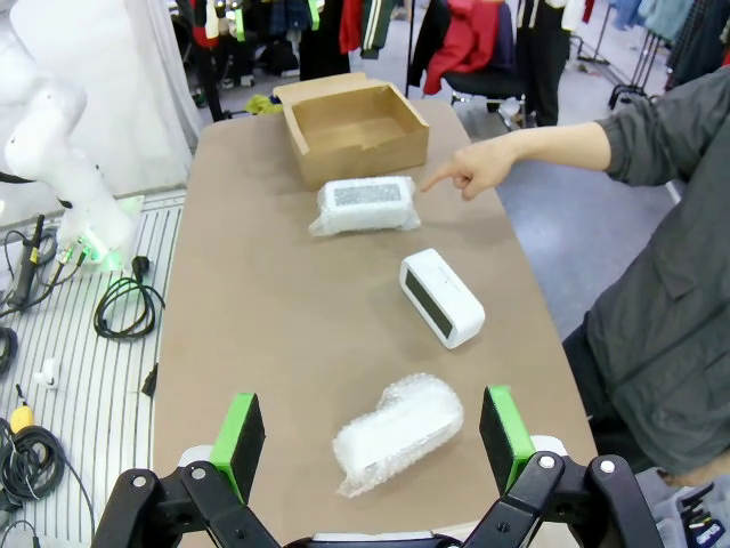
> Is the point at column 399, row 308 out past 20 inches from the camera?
yep
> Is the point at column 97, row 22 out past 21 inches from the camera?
yep
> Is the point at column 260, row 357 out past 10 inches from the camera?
yep
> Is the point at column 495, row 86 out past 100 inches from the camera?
nope
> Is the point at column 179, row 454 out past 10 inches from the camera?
yep
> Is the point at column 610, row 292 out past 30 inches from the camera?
nope
